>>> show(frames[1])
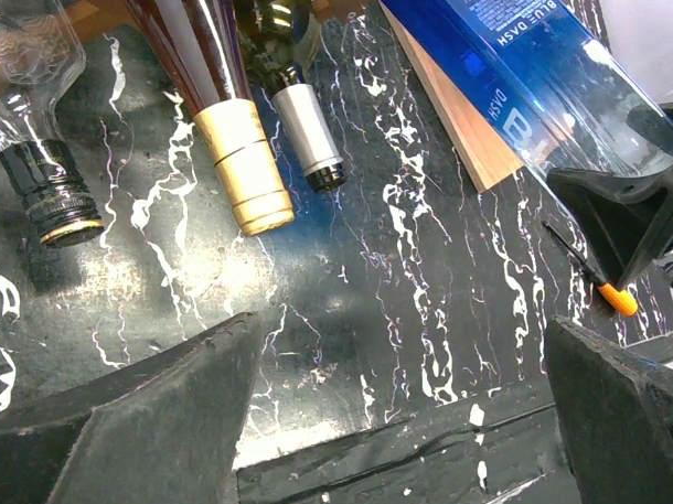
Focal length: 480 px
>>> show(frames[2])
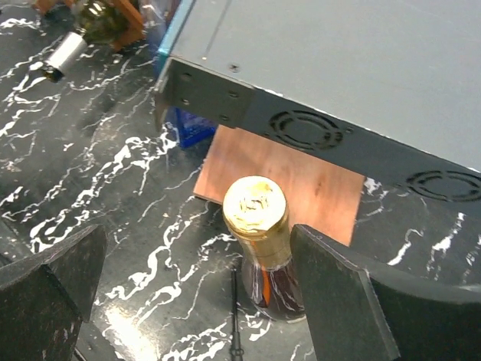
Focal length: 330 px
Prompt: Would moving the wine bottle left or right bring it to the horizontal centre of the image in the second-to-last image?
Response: right

